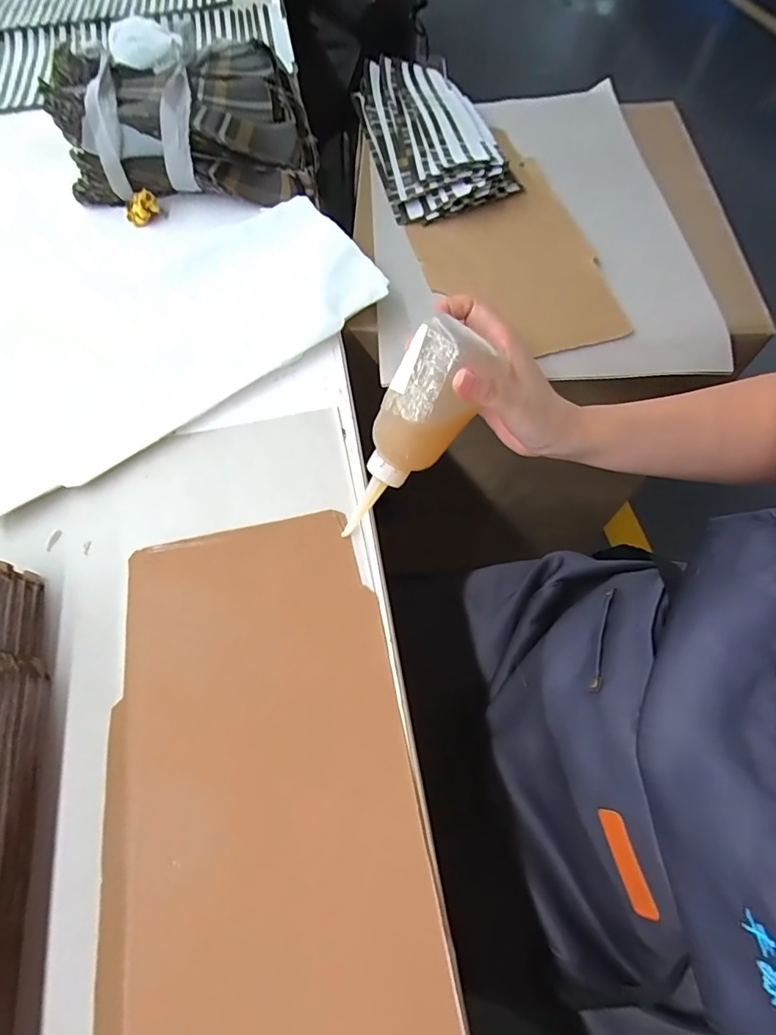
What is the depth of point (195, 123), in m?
0.503
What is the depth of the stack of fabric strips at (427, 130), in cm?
63.0
